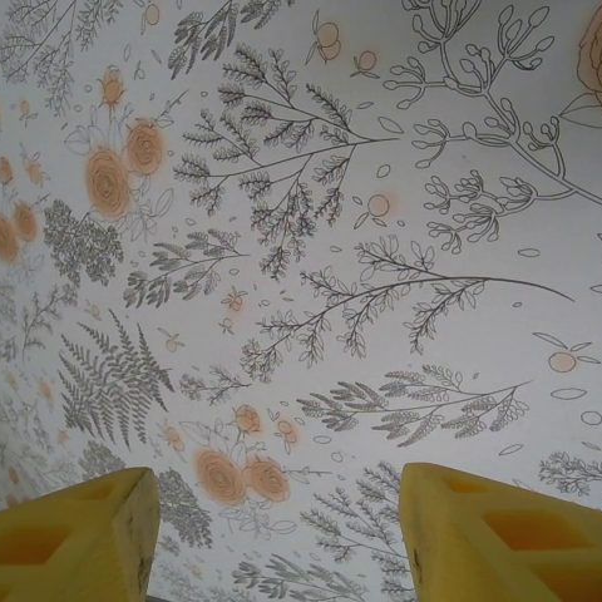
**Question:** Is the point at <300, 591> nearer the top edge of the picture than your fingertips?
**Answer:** no

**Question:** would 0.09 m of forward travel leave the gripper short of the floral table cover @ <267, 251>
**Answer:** yes

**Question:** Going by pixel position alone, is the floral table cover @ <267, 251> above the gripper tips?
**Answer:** yes

